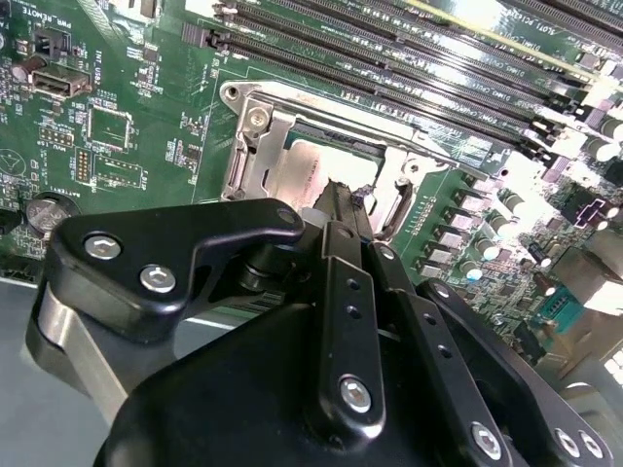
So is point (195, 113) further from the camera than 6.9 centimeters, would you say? Yes.
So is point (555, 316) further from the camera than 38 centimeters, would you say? No.
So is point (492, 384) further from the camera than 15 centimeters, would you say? No.
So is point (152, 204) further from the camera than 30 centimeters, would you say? No.
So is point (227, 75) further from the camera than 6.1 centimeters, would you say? Yes.
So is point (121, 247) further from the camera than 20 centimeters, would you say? No.
